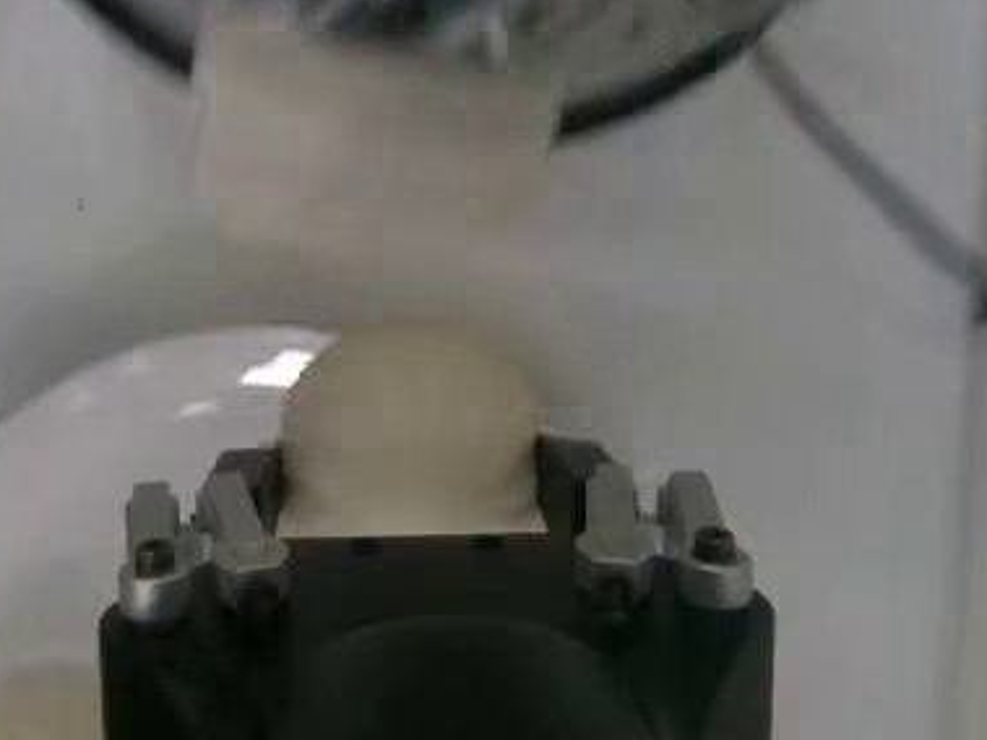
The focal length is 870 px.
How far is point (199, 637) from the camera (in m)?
0.134
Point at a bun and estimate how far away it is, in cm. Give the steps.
Location: (410, 423)
Opposite edges: (282, 432), (537, 432)
Span in pixels = 537 − 282 = 255 px
Real span ≈ 6.8 cm
Distance = focal length × real span ÷ span in pixels = 870 × 6.8 ÷ 255 = 23.2 cm
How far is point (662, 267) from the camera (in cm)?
42.2
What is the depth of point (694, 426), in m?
0.412
